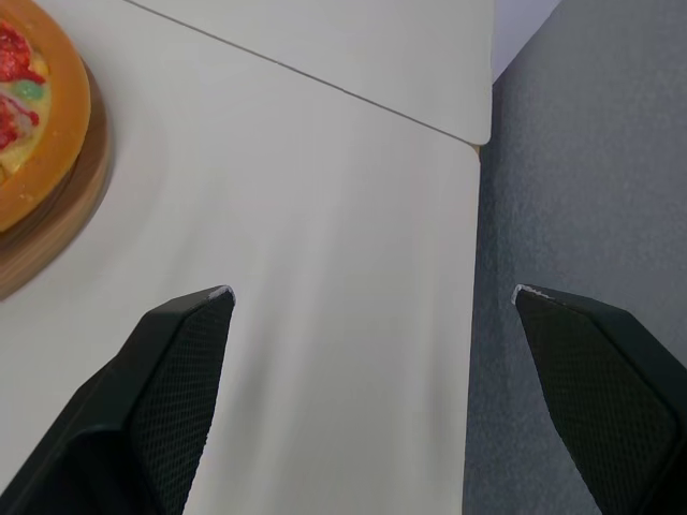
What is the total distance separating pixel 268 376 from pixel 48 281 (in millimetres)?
106

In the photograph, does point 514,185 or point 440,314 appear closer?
point 440,314

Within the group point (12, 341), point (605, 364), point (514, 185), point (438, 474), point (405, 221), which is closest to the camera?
point (605, 364)

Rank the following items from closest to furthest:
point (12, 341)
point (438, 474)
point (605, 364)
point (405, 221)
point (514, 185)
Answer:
point (605, 364) < point (12, 341) < point (438, 474) < point (405, 221) < point (514, 185)

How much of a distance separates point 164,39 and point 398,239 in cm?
19.0

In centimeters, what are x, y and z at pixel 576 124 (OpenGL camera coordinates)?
(16.0, 9.3, -28.7)

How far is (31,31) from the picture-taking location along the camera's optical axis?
0.19 m

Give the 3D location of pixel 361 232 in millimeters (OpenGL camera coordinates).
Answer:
(9, 16, -249)

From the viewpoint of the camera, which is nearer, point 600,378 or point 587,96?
point 600,378

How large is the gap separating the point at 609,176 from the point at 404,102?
143 mm

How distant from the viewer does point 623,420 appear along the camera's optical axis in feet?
0.22

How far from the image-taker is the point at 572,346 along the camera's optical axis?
8.0cm

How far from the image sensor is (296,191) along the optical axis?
0.799 feet

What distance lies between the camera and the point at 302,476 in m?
0.19

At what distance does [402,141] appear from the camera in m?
0.29

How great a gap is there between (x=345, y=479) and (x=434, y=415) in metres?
0.06

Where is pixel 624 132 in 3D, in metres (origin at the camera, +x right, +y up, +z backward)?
(0.166, 0.075, -0.248)

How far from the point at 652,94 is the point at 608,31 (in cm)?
8.5

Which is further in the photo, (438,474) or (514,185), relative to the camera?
(514,185)

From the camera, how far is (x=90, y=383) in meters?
0.06

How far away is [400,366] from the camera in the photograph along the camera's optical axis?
0.22 metres

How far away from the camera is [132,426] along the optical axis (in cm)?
5.7

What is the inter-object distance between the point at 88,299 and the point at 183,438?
0.14m
